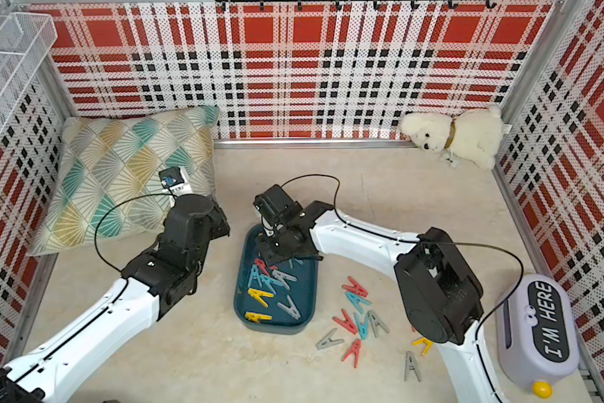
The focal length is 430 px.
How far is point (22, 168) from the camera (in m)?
0.99
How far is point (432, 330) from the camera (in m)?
0.56
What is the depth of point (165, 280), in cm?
58.4
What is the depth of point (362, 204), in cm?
111.6
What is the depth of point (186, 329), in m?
0.91
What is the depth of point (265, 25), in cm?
100.8
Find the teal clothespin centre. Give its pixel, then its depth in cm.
(357, 301), 93.0 cm
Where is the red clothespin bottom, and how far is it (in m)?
(356, 348), 0.865 m
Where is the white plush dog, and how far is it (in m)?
(475, 138), 1.159 m
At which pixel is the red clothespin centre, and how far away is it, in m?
(355, 287), 0.953 m
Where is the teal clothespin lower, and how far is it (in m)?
(364, 329), 0.893 m
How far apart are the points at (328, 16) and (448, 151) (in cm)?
50.7
